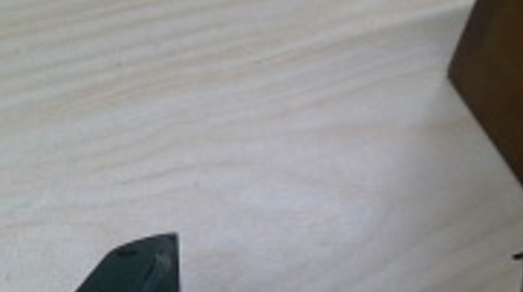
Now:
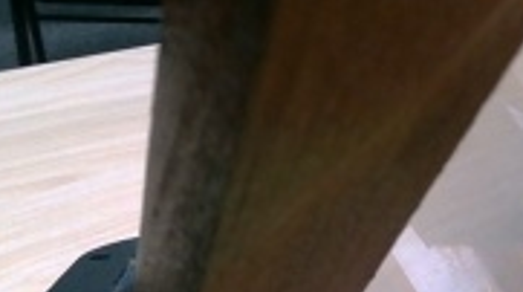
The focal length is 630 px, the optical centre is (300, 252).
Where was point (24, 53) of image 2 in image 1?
out of view
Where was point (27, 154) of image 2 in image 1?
out of view
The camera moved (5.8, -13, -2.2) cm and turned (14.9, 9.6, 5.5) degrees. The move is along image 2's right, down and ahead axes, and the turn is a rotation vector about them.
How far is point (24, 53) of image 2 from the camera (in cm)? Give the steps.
Match in image 1: out of view, so can't triangulate
Depth by eye ≈ 103.7 cm
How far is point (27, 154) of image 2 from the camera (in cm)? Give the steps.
Match in image 1: out of view, so can't triangulate
Depth by eye ≈ 34.4 cm
